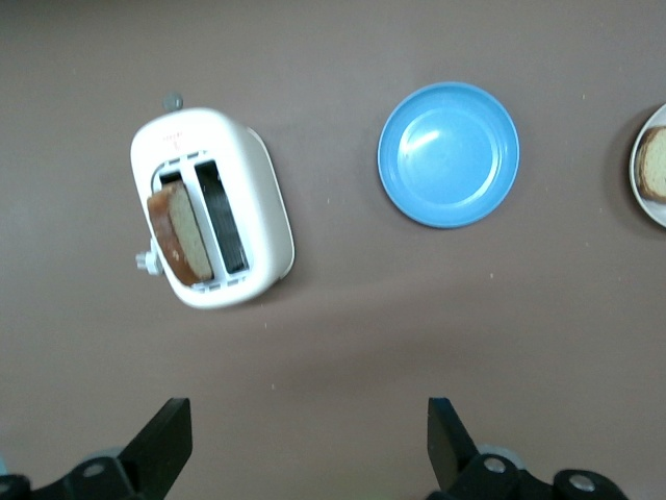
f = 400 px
> Panning which way, left or right, would bring the bread slice at (170, 207) through the centre of the view before it exits?
left
> Which half of the picture would contain the blue plate at (450, 150), left or right, after a flip that keeps the left and right edges where they are?
right
